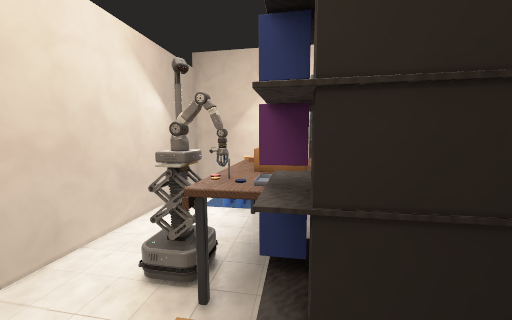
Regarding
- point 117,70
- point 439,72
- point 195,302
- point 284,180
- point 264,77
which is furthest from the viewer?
point 117,70

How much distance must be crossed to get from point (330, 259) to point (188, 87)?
3.949 m

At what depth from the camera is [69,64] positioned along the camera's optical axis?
1889 mm

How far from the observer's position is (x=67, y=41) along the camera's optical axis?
1.869 meters

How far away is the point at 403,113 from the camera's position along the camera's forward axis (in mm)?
560

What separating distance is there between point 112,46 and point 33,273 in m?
2.138

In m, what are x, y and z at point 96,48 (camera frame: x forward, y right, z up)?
(2.140, -1.533, 1.071)

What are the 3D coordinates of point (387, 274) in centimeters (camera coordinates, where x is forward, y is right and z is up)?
(61.0, 36.0, -31.4)

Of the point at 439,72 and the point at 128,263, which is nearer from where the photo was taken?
the point at 439,72

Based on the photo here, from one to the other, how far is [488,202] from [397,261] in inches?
10.25

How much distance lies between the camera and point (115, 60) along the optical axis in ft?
7.761

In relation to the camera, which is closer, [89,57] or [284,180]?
[284,180]

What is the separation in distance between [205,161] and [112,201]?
6.993 feet

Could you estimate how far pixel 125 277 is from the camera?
158.8 centimetres

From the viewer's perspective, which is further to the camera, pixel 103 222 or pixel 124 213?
pixel 124 213

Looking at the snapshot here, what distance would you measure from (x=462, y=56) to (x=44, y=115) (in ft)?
7.935

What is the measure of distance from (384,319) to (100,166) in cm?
249.9

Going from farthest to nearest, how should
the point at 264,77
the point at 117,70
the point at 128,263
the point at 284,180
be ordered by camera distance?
the point at 117,70
the point at 128,263
the point at 284,180
the point at 264,77

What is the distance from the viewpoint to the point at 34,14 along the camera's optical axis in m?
1.632

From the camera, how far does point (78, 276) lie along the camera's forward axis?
1.602 meters

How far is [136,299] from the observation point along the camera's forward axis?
1374mm

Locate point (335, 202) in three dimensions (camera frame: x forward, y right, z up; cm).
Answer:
(61.3, 21.9, -11.7)

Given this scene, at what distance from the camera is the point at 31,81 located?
5.315 ft
